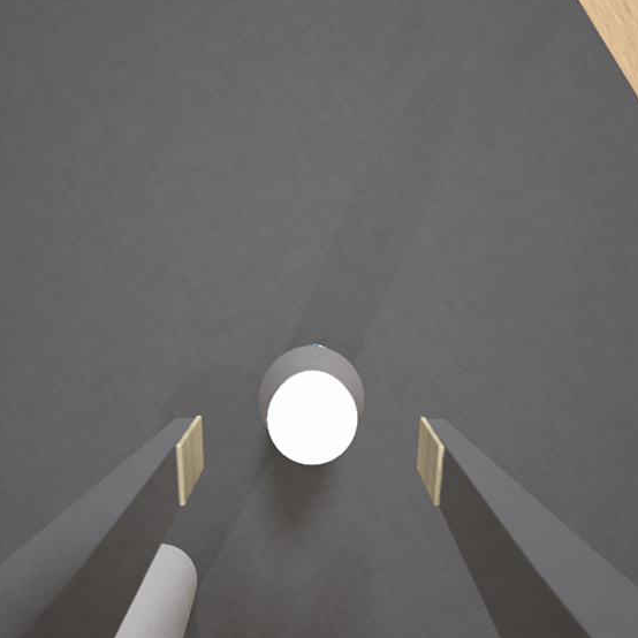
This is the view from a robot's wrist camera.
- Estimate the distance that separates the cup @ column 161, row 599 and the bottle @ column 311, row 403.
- Around 17.3 cm.
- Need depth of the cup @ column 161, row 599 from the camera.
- Around 20.9 cm.
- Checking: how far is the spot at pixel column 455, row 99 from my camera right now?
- Around 28.6 cm.
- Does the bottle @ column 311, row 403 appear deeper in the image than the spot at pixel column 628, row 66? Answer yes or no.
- No.
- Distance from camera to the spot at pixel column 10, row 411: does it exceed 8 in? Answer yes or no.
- Yes.
